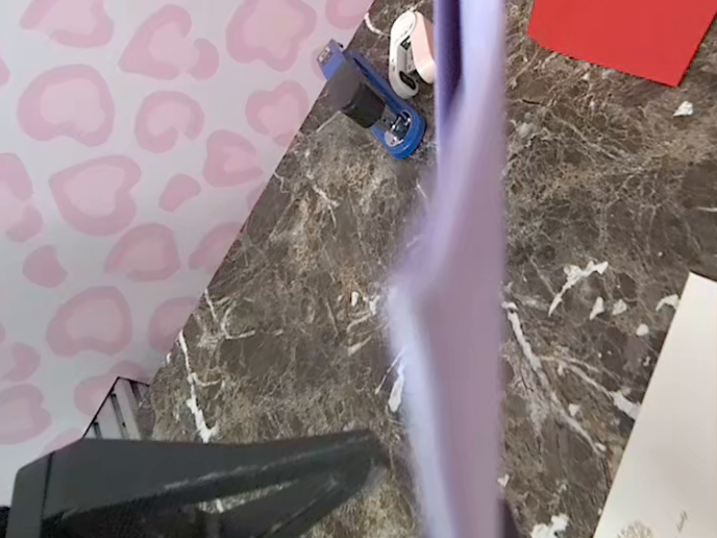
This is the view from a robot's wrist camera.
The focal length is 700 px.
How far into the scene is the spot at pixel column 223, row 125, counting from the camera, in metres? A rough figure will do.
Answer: 0.69 m
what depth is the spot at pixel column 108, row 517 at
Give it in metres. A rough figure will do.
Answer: 0.18 m
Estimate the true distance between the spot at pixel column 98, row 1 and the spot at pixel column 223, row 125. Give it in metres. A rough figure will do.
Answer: 0.15 m
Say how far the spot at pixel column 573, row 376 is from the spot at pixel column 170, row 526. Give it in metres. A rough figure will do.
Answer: 0.23 m
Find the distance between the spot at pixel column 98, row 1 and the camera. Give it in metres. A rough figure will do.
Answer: 0.60 m
